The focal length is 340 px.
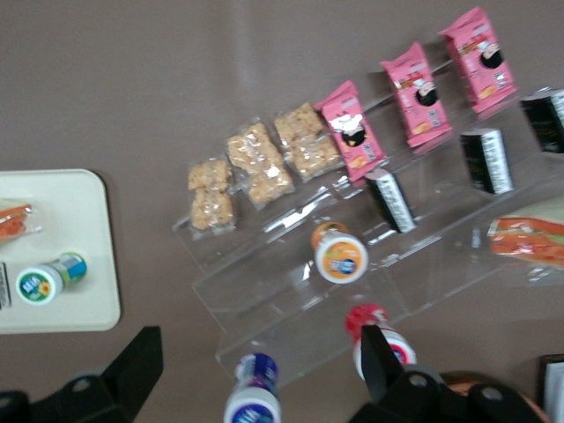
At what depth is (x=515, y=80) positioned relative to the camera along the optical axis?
501 millimetres

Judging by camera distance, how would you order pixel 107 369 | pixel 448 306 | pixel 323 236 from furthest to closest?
pixel 448 306 > pixel 323 236 > pixel 107 369

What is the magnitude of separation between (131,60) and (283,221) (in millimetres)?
331

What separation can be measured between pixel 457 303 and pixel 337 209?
26.2cm

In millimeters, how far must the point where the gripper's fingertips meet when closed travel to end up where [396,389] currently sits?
75

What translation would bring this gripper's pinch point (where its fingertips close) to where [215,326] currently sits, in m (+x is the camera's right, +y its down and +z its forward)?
(-0.109, 0.140, 0.417)

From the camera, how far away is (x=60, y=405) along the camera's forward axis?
0.088m

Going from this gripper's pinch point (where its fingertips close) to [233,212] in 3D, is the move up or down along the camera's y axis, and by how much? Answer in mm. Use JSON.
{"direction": "up", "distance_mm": 52}

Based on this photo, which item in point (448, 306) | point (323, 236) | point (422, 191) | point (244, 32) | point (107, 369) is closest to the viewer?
point (107, 369)

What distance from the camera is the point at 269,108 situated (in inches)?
20.07

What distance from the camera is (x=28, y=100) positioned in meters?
0.508

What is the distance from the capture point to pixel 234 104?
1.671 ft

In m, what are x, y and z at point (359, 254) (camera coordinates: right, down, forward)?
(0.081, 0.046, 0.374)

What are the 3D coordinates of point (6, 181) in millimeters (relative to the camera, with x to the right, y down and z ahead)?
(-438, -49, 527)

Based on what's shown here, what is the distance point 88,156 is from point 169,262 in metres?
0.207

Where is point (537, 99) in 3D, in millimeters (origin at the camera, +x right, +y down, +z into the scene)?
(295, -133, 394)

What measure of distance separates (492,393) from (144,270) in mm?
551

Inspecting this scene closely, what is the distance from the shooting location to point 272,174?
18.83 inches

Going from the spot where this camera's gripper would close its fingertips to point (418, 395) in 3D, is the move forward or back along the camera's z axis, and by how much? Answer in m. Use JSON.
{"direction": "back", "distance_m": 0.066}

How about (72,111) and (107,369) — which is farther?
(72,111)

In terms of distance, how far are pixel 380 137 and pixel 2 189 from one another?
59.6 cm

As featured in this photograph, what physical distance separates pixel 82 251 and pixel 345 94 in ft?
1.560

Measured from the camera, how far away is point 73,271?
52.0 centimetres

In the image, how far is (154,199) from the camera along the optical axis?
0.535 m

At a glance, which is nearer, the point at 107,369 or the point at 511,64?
the point at 107,369

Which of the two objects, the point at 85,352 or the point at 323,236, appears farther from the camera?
the point at 85,352

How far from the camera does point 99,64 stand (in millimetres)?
499
